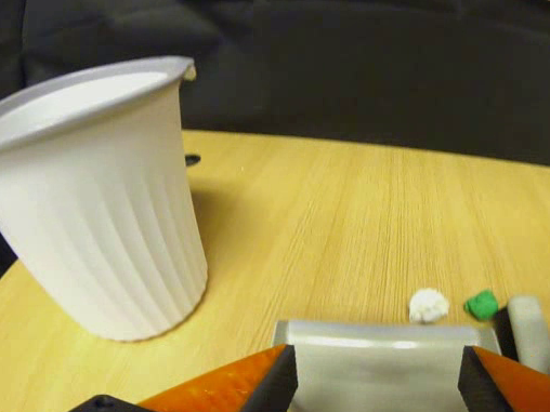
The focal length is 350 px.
the depth at the point at 410,110? No need to be exact.
21 inches.

camera to the point at 498,132 distance pls
No need to be exact.
20 inches.

i need the depth for the point at 497,136
No need to be exact.
20 inches.

Please determine how far apart the point at 429,43 and the point at 498,132 are. No need to be exact.
9 inches.

